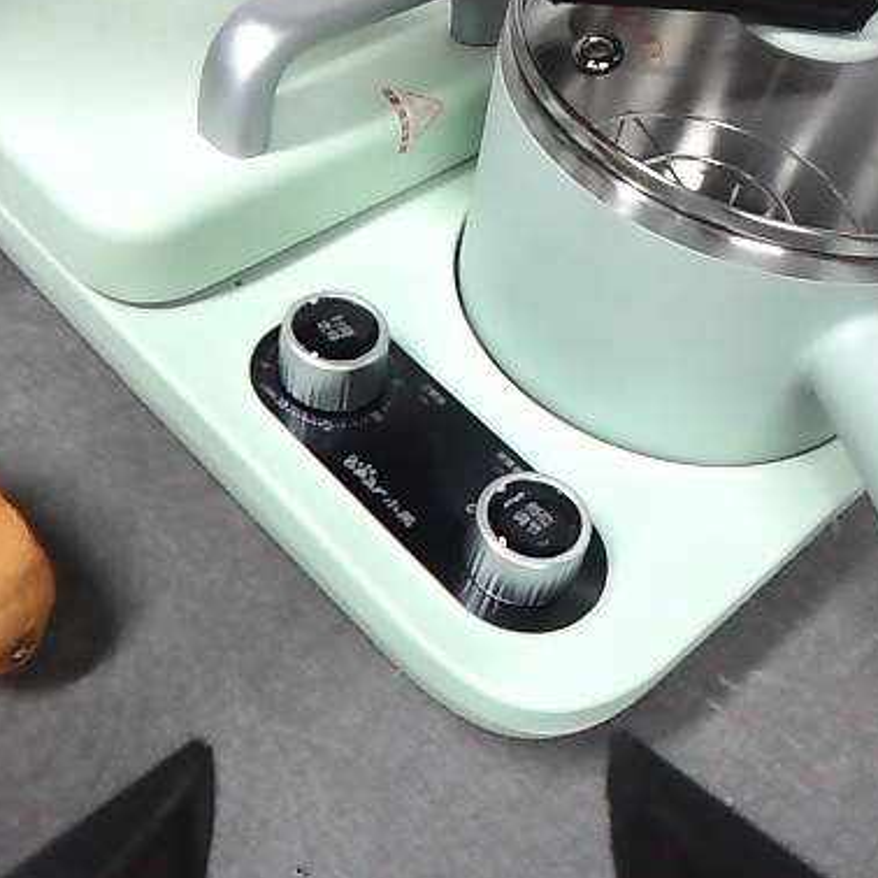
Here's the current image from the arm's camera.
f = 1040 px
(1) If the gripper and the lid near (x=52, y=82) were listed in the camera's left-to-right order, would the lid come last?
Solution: no
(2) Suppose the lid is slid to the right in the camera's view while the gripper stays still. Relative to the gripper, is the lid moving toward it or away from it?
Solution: toward it
